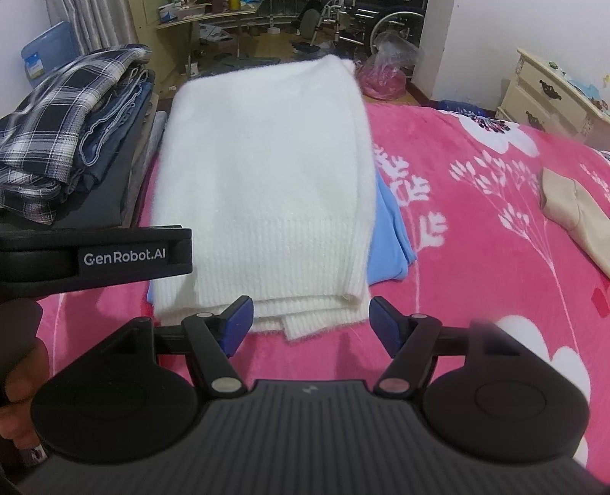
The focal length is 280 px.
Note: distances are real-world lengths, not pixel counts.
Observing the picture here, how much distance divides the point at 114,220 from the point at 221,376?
213mm

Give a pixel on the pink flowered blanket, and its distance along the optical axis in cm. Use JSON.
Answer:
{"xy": [476, 267], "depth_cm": 25.5}

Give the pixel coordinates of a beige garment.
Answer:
(572, 216)

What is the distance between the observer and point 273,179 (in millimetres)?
236

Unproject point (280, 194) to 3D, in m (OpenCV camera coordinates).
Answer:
(-0.026, -0.046, 0.230)

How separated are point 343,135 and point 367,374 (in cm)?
21.2

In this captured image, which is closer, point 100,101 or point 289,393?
point 289,393

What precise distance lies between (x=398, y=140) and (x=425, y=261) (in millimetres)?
202

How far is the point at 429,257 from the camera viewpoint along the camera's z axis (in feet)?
0.85

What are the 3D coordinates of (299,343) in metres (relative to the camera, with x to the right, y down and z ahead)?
(-0.009, 0.072, 0.211)

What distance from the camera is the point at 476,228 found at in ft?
0.94

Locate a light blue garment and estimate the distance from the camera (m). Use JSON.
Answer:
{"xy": [392, 229], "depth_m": 0.265}

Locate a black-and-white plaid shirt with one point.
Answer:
(50, 129)

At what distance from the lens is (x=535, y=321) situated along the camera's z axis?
0.22 metres

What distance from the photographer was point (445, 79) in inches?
46.96

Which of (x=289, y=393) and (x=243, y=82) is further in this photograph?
(x=243, y=82)

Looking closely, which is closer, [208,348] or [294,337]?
[208,348]

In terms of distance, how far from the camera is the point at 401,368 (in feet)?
0.22

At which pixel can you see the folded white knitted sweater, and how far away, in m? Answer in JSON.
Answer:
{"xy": [266, 182], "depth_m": 0.235}

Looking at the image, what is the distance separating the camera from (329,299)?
8.58 inches

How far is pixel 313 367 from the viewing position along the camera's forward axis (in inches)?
7.86

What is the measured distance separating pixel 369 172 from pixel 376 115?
210 millimetres
